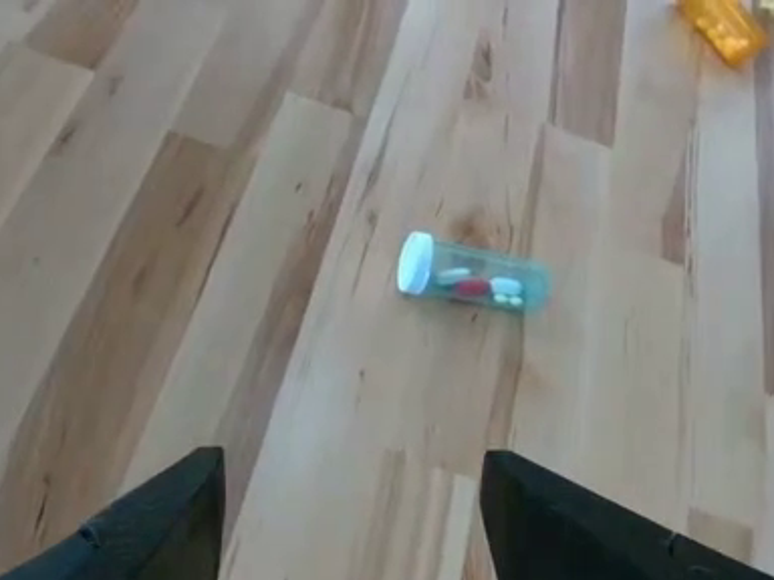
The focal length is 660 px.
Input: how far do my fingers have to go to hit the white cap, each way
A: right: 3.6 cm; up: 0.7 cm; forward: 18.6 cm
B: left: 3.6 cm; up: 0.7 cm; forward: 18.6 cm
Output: A
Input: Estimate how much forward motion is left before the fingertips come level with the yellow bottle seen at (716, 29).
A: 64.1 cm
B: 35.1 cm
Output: B
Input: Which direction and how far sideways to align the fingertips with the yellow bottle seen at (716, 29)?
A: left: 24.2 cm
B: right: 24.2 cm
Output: B
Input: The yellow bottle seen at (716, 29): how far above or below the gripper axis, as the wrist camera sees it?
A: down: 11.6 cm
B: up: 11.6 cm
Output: B
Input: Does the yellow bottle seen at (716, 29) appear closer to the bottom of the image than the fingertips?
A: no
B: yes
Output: A
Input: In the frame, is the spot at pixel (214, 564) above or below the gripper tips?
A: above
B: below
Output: B
